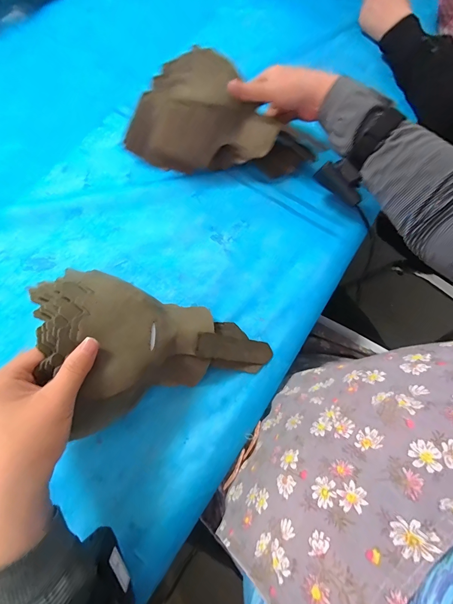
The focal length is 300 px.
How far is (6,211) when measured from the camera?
16.85 inches

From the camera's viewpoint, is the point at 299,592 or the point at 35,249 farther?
the point at 35,249

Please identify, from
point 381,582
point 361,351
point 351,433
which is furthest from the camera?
point 361,351

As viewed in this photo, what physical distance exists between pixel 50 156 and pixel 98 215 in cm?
14.1

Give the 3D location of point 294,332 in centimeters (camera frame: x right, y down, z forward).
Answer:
(8.6, 3.8, 38.3)

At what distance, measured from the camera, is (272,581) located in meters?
0.19

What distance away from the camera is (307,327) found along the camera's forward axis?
0.39 meters

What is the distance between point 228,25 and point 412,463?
764 mm

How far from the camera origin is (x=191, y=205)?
43.6cm

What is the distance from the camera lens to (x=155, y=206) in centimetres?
43.6

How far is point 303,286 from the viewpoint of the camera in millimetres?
399

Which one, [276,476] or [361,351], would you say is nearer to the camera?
[276,476]

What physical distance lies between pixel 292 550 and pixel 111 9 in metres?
0.88

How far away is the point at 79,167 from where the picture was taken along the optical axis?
1.512 feet

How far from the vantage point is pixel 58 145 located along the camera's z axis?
478 mm

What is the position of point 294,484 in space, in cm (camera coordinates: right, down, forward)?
(5.1, 13.6, 22.6)

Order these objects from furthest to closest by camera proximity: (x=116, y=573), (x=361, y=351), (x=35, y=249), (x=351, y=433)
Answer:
(x=361, y=351)
(x=35, y=249)
(x=116, y=573)
(x=351, y=433)

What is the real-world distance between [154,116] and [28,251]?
249 mm

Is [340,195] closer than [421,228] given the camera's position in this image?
No

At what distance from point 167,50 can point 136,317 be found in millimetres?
563

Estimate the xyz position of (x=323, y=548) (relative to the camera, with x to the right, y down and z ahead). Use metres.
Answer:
(0.059, 0.149, 0.182)

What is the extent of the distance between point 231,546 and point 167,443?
0.425 ft

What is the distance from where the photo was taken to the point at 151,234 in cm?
42.4
